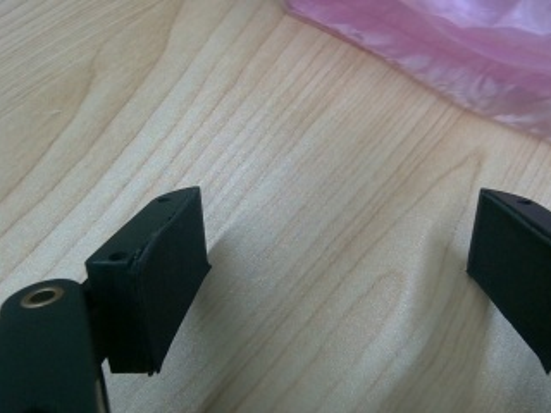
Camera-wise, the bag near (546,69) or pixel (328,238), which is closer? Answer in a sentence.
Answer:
The nearer one is pixel (328,238).
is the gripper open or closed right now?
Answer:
it's open
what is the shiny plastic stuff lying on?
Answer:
it's lying on a light surface with a wood grain.
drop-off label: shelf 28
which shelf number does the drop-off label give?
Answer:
the label says shelf 28.
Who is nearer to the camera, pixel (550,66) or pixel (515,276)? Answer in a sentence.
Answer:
The closer one is pixel (515,276).
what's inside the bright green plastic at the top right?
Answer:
the plastic at the top right isn't green, it's pink.
